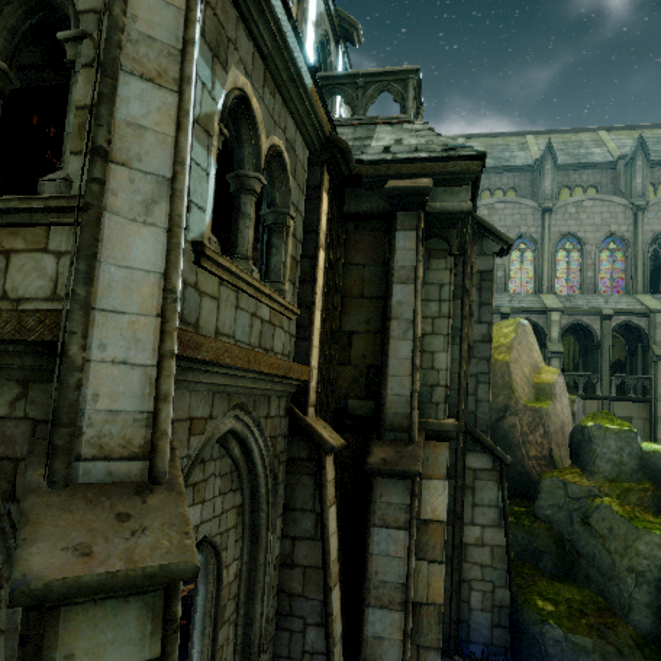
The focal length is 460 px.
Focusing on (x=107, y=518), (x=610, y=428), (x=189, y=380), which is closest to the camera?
(x=107, y=518)

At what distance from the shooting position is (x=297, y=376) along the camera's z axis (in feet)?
19.4

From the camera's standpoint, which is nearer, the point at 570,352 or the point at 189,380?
the point at 189,380

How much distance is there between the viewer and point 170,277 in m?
2.97

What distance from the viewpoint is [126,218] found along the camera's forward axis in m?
2.91

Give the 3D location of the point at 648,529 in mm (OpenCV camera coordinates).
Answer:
(5451, 3415, 7475)

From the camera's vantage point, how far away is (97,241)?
279 cm

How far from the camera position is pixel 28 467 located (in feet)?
8.53

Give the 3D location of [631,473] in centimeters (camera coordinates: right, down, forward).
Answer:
(608, 289, 891)

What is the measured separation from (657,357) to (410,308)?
2663 centimetres

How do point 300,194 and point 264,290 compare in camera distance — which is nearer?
point 264,290

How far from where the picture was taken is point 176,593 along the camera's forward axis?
249cm

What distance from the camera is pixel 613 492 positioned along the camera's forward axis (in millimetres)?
8730

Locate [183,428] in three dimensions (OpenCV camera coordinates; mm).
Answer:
(-1184, 801, 3760)

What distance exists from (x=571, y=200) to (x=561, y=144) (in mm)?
10231

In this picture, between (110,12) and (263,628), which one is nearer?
(110,12)

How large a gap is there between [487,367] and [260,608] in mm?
5759

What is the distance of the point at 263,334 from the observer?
5.37 meters

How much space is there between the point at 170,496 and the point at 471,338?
7.29 meters

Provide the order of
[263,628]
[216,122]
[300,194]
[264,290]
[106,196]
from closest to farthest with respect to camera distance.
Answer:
[106,196]
[216,122]
[264,290]
[263,628]
[300,194]

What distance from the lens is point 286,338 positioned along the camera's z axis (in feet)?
20.2

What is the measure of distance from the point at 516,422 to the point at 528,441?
0.53 metres

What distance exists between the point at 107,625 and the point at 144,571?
35 centimetres
